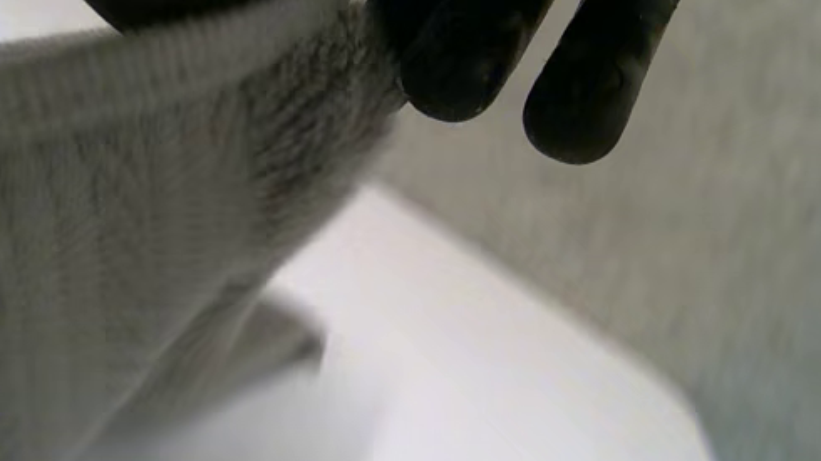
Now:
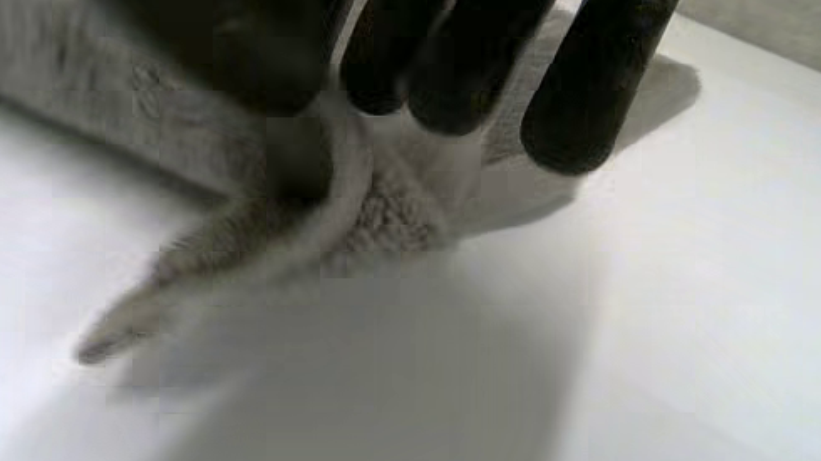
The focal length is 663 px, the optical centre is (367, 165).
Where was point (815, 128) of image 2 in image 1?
[425, 309]
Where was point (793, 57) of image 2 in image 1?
[448, 226]
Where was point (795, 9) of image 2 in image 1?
[452, 184]
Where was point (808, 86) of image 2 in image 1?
[443, 261]
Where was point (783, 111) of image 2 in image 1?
[402, 290]
